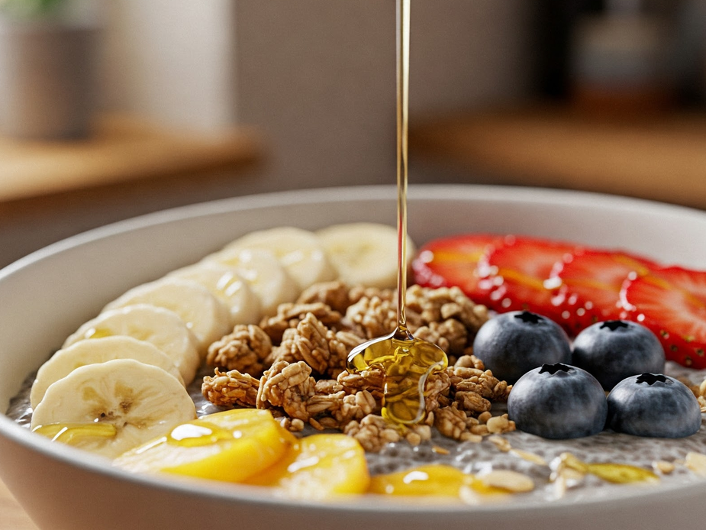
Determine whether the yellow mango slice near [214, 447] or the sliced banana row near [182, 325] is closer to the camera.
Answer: The yellow mango slice
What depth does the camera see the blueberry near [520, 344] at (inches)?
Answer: About 11.0 in
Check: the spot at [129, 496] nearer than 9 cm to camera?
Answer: No
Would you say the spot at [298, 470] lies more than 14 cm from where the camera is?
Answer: Yes
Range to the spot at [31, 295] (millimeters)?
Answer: About 304 mm
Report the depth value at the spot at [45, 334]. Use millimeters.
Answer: About 306 mm
